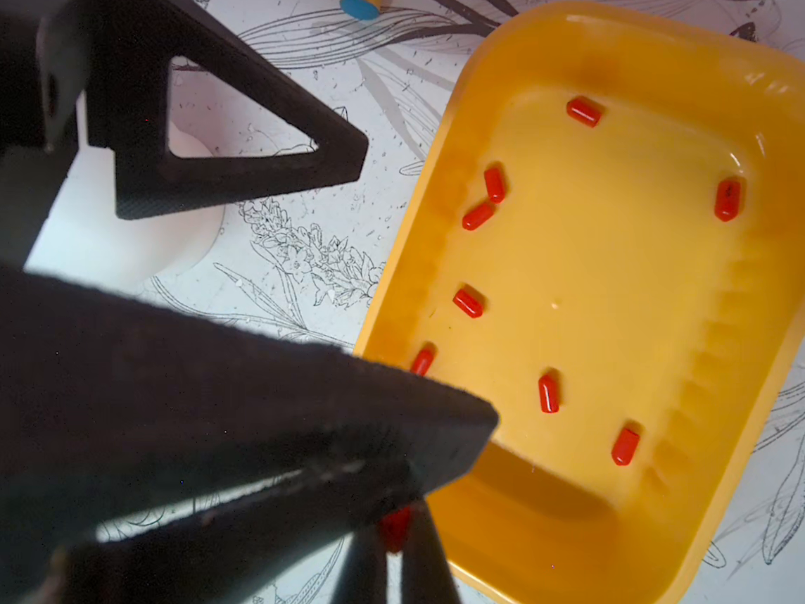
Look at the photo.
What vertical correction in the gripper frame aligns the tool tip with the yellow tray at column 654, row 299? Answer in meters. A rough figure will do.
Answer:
Move 0.04 m down.
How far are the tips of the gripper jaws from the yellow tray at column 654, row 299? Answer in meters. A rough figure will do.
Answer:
Close to 0.21 m.
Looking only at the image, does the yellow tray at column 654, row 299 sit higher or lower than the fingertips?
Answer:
The yellow tray at column 654, row 299 is higher in the image.
